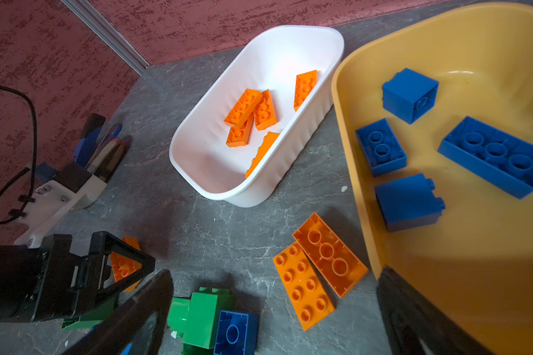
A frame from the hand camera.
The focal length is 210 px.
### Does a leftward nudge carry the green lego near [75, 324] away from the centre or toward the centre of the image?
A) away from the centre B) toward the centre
A

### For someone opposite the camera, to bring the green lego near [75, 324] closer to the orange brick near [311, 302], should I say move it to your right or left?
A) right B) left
B

